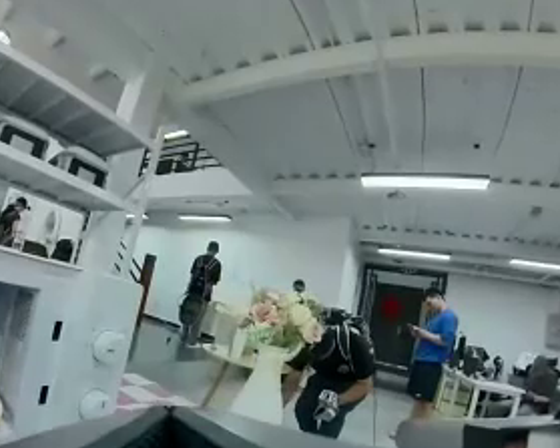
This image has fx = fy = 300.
Along the camera's viewing axis, pixel (300, 51) is 2.3 metres out.
Pixel (384, 308) appears at a camera distance of 5.7 metres.
Pixel (169, 71) and pixel (251, 217) differ in depth, and the closer of them is pixel (169, 71).
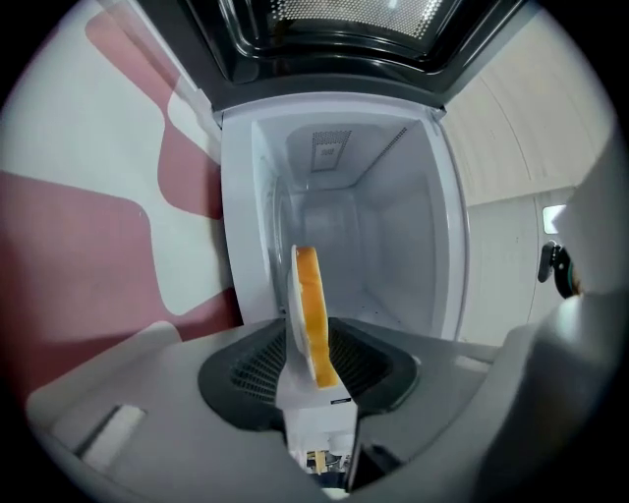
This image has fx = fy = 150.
Along the camera's viewing axis, pixel (194, 170) is 0.1 metres out.
Pixel (235, 236) appears at a camera distance of 0.1 metres.
The bread slice at pixel (312, 305) and pixel (409, 254) differ in depth, and the closer of them is the bread slice at pixel (312, 305).
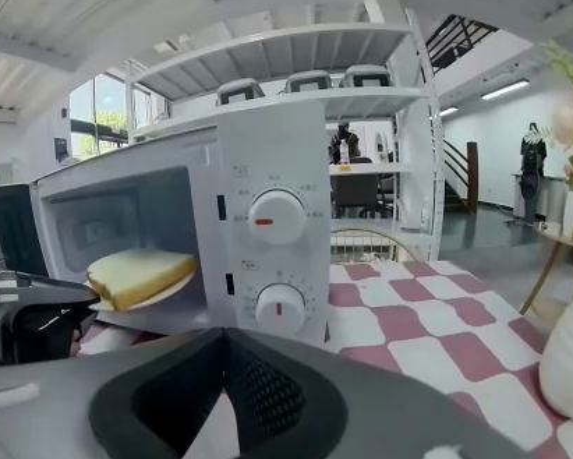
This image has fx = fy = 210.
Along the camera's viewing axis, pixel (74, 60) is 1.2 metres out.
Pixel (117, 103) appears at a camera distance of 3.8 metres.
Pixel (370, 92) and the plate at pixel (148, 297) differ in depth, and the closer of them is the plate at pixel (148, 297).
